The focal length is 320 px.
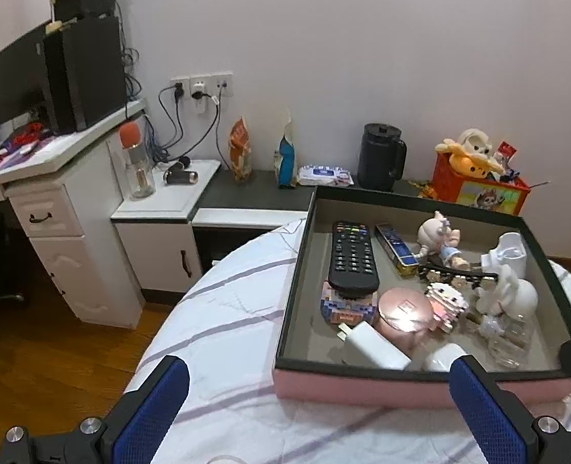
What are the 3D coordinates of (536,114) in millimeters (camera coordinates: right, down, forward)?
(993, -522, 915)

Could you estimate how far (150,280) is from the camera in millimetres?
1136

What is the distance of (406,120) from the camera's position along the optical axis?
105.7 centimetres

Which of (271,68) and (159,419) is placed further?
(271,68)

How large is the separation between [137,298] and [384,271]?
43.21 inches

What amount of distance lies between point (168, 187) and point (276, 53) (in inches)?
23.59

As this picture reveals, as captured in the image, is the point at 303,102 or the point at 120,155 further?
the point at 303,102

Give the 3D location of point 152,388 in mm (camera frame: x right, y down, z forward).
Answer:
(-43, 47, 83)

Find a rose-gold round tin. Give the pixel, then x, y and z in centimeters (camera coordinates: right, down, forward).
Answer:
[403, 316], at (9.0, 6.3, 22.1)

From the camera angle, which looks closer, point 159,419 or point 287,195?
point 159,419

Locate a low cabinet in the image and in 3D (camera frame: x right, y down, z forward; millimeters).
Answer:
[166,218], at (-373, -49, 937)

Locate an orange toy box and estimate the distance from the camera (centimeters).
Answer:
(482, 185), 90.5 centimeters

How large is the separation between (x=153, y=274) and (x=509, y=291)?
1.134 metres

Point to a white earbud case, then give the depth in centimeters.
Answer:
(442,356), 22.1 centimeters

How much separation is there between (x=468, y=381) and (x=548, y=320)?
273mm

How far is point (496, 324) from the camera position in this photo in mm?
238

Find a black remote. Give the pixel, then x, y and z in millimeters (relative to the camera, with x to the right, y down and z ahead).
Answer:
(353, 261), at (64, 27, 290)

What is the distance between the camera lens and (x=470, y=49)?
33.34 inches

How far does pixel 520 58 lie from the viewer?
808 mm

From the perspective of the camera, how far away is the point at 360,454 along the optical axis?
0.598ft

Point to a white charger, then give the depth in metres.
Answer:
(373,344), 0.215 metres

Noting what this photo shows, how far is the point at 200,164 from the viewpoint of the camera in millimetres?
1209

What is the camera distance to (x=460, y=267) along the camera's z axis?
297mm
